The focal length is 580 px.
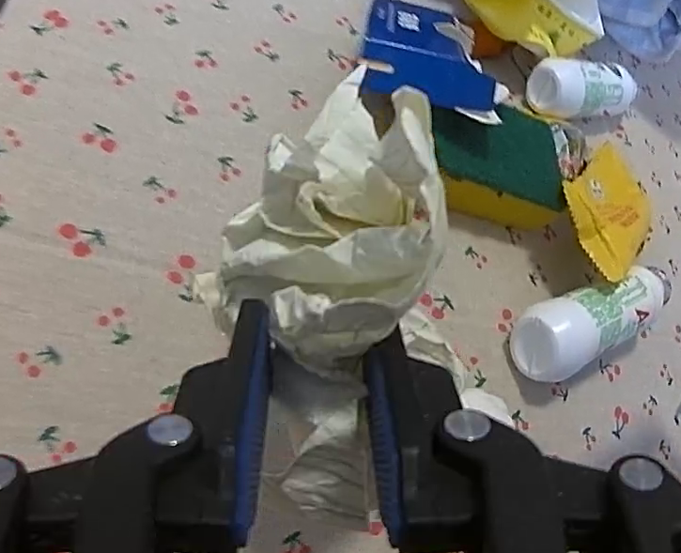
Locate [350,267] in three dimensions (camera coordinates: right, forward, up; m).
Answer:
(0.002, 0.101, 0.002)

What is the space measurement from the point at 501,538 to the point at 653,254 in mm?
344

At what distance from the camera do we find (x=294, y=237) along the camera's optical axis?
0.115 m

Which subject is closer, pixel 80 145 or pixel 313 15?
pixel 80 145

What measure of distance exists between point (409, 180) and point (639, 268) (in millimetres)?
235

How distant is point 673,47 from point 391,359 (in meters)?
0.426

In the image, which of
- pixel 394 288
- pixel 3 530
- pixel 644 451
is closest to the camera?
pixel 3 530

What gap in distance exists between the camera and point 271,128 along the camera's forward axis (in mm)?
253

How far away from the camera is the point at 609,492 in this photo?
73 millimetres

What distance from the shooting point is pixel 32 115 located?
0.203 metres

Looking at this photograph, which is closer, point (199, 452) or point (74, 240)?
point (199, 452)

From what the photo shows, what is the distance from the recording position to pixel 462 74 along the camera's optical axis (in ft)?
0.803

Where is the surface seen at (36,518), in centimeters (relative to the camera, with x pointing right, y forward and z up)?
(-4.0, 6.6, -3.5)

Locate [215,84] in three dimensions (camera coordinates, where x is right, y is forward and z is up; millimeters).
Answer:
(-57, 249, 87)

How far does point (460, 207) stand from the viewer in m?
0.277

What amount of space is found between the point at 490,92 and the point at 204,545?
0.232m

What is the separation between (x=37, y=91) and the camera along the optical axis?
207mm

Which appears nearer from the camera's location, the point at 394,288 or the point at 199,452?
the point at 199,452

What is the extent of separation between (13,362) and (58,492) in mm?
121

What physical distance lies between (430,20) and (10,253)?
237 millimetres

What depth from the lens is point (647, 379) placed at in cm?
30.0

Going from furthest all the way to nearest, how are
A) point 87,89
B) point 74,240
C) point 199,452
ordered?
point 87,89
point 74,240
point 199,452

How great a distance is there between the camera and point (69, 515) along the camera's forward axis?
0.221ft
